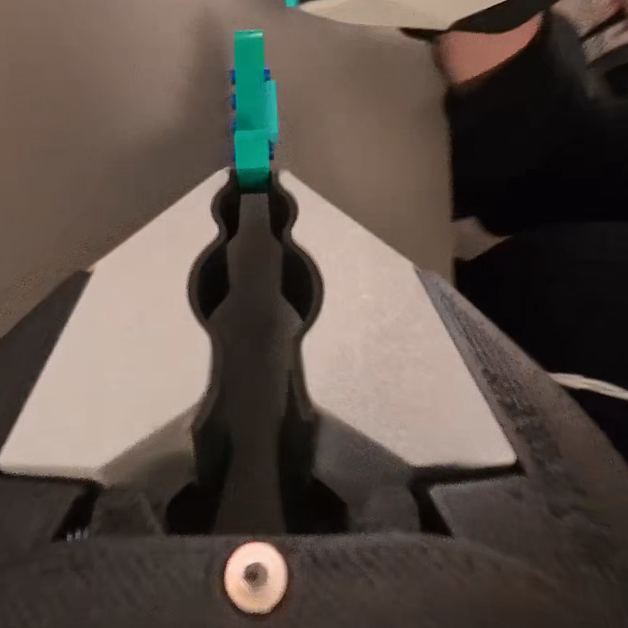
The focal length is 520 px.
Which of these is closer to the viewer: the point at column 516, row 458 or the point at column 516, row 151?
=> point at column 516, row 458
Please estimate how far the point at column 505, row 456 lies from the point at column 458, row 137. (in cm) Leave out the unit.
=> 30.8
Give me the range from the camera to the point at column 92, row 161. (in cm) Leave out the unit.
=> 13.7
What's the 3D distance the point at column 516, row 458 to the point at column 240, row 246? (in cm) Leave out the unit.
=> 12.3
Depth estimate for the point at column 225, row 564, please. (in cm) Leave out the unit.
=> 5.6
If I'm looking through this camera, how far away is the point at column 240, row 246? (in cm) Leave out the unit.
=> 17.6
